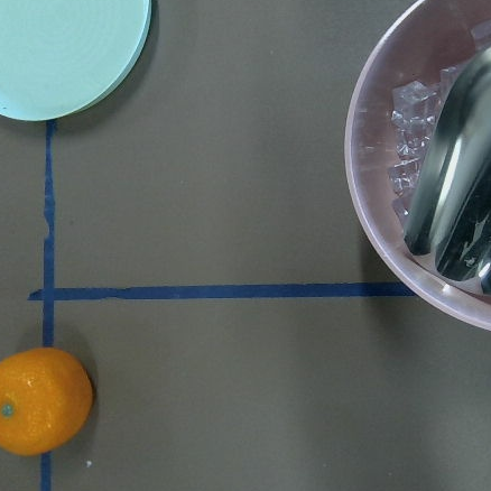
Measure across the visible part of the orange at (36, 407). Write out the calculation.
Physical size ≈ 7.2 cm
Edges: (18, 353), (50, 448)
Size in pixels = sqrt((50 - 18)^2 + (448 - 353)^2) = 100 px
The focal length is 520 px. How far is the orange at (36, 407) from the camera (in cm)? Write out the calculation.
Depth = focal length * physical size / size in pixels = 520 * 7.2 / 100 = 37.4 cm
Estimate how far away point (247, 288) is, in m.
0.39
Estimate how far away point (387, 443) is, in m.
0.36
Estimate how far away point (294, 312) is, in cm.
38.0
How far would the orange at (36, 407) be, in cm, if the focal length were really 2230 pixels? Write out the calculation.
Depth = focal length * physical size / size in pixels = 2230 * 7.2 / 100 = 160.6 cm
